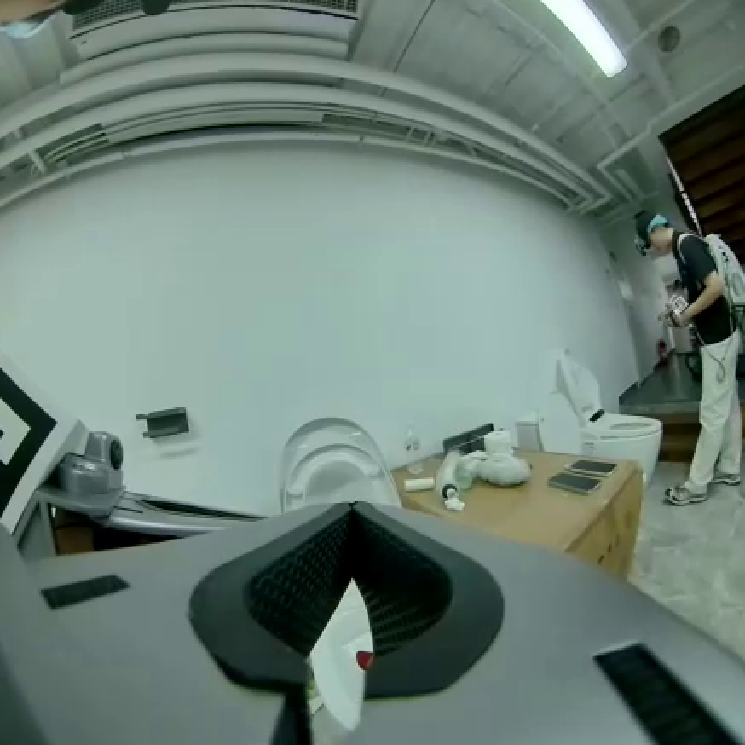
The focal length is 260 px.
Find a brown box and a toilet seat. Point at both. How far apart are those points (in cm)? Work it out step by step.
Brown box: at (541, 505), depth ≈ 54.6 cm
Toilet seat: at (319, 447), depth ≈ 79.2 cm
Offset across the image ≈ 60.9 cm
Depth offset = 79.2 - 54.6 = 24.6 cm
Straight-line distance = √(offset across the image² + depth offset²) = √(60.9² + 24.6²) = 65.7 cm
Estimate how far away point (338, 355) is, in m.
1.11
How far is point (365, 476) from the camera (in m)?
0.81
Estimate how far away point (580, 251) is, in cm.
205.3
